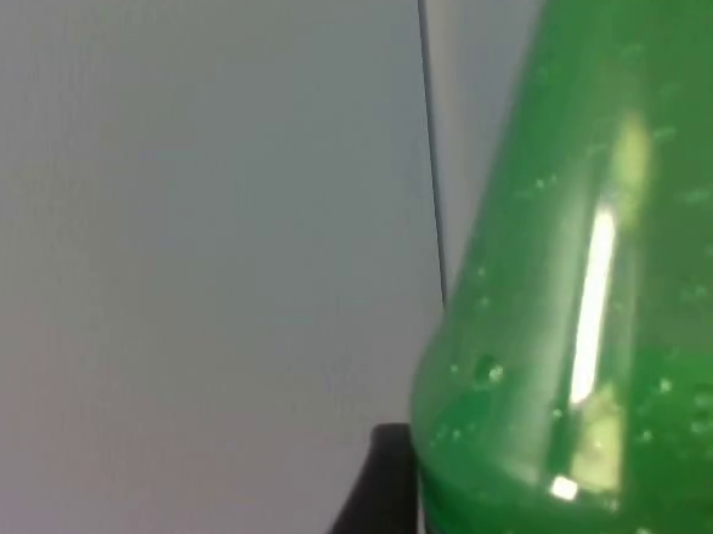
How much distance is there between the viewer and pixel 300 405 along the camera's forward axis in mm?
271

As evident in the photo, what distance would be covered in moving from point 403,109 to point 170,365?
4.62 inches

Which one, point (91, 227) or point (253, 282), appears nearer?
point (91, 227)

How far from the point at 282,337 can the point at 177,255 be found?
1.90 inches

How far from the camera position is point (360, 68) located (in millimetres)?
249

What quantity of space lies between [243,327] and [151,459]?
0.053 m

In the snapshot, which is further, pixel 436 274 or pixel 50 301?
pixel 436 274

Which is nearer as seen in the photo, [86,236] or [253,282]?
[86,236]

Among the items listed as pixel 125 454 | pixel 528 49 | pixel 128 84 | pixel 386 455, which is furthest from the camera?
pixel 528 49

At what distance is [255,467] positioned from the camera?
268 millimetres

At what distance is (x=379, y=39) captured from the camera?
0.817 ft

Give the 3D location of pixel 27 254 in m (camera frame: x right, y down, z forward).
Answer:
(-0.095, -0.004, 0.217)

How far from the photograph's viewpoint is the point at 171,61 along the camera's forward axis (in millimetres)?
222

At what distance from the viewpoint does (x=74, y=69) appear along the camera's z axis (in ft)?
0.693

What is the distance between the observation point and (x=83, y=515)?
243 mm

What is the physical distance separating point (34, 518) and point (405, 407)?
0.135m

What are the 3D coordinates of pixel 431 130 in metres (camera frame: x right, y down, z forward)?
(0.027, -0.049, 0.265)

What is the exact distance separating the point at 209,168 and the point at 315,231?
43 millimetres

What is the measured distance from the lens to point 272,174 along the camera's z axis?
0.245m

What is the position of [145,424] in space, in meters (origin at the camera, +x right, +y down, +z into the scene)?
(-0.069, 0.052, 0.246)

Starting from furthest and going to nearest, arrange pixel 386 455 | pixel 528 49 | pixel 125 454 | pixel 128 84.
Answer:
pixel 528 49 > pixel 125 454 > pixel 128 84 > pixel 386 455

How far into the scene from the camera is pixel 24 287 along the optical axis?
21.9cm
